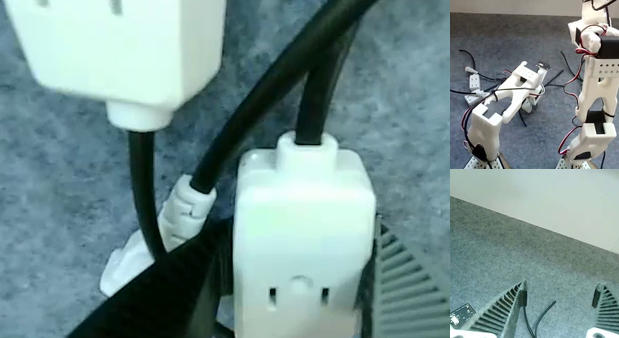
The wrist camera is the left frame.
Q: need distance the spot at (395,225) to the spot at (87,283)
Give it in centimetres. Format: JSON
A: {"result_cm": 8.4}
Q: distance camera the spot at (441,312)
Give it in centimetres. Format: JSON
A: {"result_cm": 8.8}
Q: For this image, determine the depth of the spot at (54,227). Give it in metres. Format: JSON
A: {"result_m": 0.120}
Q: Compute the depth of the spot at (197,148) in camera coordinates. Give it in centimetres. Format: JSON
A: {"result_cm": 10.1}
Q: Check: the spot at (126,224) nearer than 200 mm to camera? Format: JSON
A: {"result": true}
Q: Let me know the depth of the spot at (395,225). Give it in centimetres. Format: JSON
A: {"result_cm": 11.2}
